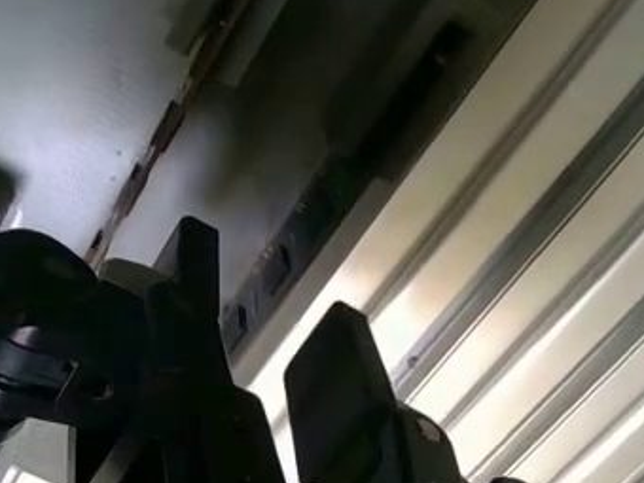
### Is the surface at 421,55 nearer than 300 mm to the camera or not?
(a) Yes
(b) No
a

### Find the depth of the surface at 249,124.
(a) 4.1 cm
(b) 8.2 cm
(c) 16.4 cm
c

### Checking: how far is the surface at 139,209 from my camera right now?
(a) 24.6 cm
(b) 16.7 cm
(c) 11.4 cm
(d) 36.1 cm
b

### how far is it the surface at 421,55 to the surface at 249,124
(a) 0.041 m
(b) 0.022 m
a

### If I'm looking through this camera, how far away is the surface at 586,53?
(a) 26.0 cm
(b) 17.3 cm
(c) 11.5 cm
b

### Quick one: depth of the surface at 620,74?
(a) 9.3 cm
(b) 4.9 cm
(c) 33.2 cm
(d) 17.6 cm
d

